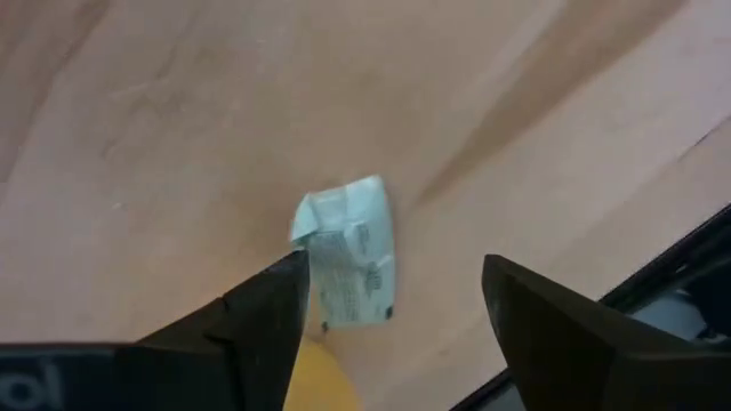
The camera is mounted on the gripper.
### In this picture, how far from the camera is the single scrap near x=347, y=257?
0.118m

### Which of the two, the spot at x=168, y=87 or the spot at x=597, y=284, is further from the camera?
the spot at x=597, y=284

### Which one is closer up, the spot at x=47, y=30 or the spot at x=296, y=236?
the spot at x=47, y=30

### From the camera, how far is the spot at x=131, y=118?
0.086m

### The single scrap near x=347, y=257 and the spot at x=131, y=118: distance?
0.069m

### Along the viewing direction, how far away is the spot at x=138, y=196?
0.097m

